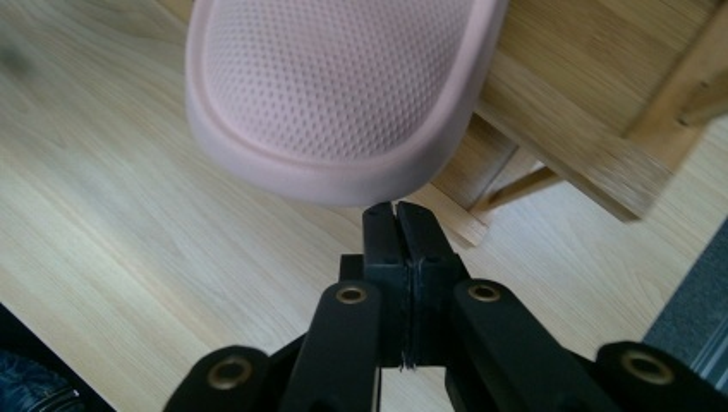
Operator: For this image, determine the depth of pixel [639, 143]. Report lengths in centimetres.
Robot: Roughly 14.0cm.
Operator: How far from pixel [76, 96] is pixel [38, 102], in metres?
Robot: The distance is about 0.033m.
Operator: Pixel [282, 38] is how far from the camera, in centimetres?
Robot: 12.7cm, roughly.
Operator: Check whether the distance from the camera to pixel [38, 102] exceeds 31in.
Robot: No
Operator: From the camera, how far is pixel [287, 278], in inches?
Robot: 12.0in or so.
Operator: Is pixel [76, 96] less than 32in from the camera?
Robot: Yes
